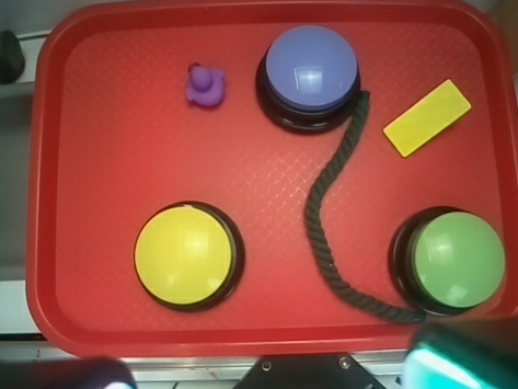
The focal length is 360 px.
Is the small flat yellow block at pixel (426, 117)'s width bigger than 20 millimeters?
Yes
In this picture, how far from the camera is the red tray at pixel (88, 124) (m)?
0.302
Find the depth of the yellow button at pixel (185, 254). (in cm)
25.7
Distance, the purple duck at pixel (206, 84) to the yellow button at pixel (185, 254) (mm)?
144
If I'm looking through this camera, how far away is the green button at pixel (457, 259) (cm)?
25.7
